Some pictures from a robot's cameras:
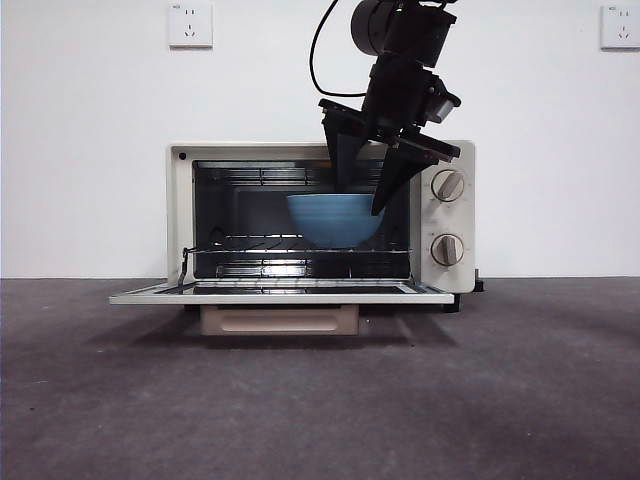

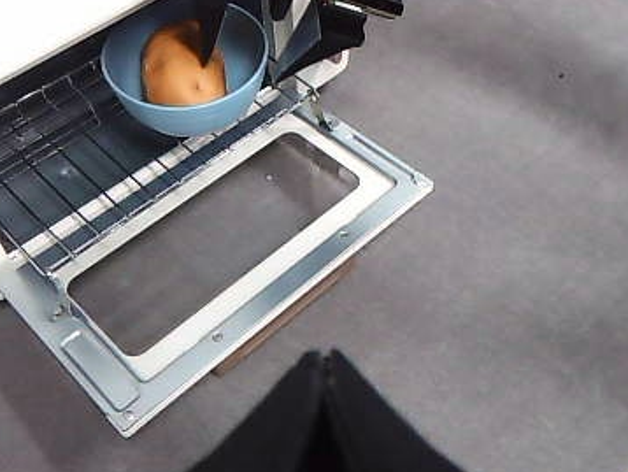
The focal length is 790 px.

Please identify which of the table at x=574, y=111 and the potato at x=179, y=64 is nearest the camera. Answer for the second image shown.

The potato.

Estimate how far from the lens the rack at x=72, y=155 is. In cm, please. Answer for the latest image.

Approximately 65.3 cm.

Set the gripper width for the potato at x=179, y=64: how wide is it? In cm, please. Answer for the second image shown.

Approximately 6.0 cm.

